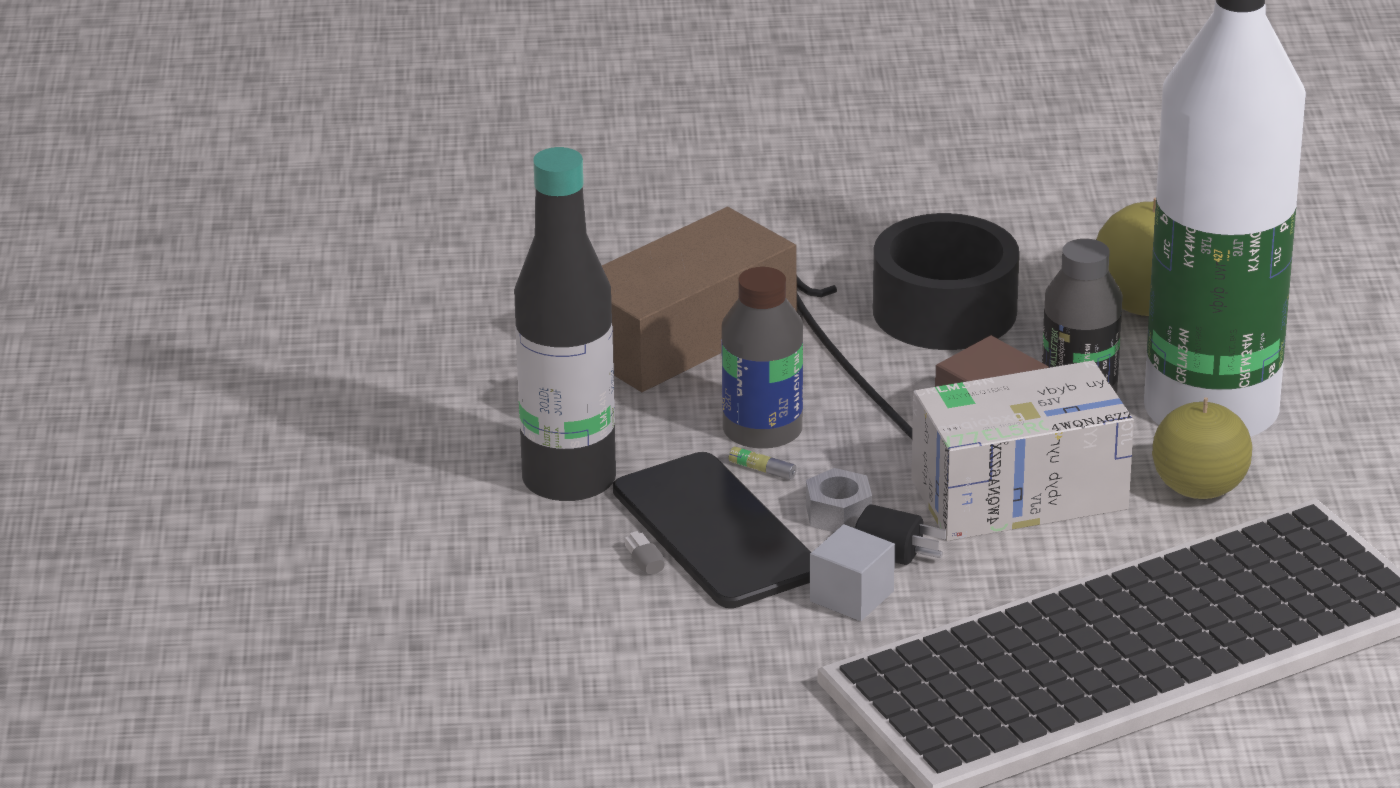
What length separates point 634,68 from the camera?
299.4cm

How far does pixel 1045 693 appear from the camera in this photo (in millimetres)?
2325

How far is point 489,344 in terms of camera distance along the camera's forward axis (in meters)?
2.677

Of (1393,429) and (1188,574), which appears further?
(1393,429)

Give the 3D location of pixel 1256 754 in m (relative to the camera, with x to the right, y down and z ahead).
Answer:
(0.320, 0.207, 2.303)

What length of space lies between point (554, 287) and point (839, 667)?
29.7 cm

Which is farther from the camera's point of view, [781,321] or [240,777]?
[781,321]

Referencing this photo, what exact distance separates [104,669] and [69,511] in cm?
17.0

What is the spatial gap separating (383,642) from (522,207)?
51.3cm

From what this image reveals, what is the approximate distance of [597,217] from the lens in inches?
110.75

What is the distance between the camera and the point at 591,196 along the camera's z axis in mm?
2837

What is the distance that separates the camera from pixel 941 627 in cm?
238.4

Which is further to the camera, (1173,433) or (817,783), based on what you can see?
(1173,433)

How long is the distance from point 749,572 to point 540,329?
196 mm

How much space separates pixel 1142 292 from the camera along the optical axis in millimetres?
2659

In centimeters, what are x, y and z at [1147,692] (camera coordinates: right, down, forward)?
(26.0, 17.3, 232.5)

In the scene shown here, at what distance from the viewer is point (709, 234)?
105.55 inches
